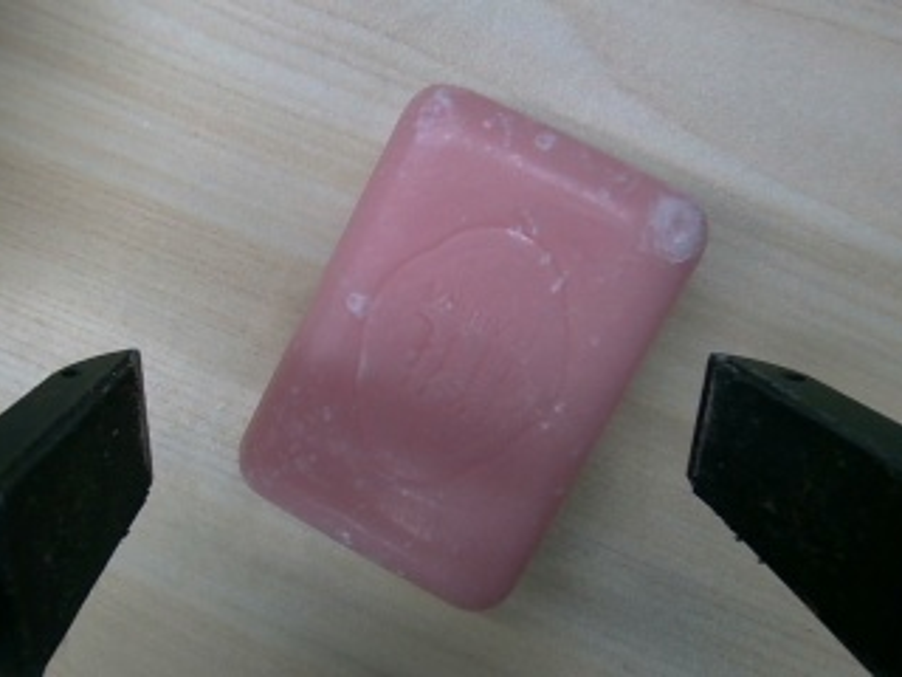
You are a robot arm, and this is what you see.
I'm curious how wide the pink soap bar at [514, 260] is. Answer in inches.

2.0 in, roughly.

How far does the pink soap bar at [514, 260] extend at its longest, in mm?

close to 74 mm

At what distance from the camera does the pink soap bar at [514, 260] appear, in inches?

The depth is 3.7 in.

